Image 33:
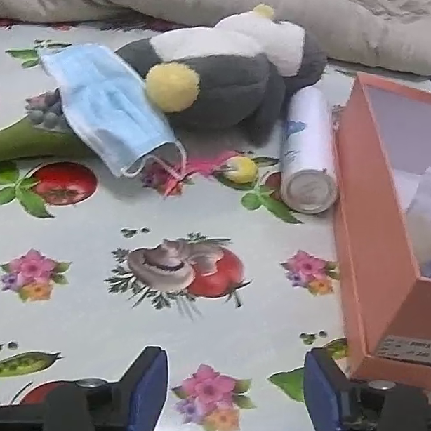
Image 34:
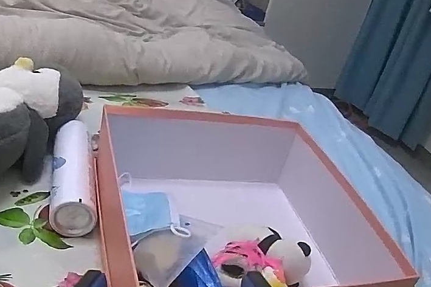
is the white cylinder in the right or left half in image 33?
Right.
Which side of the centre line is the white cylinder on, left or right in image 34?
Left.
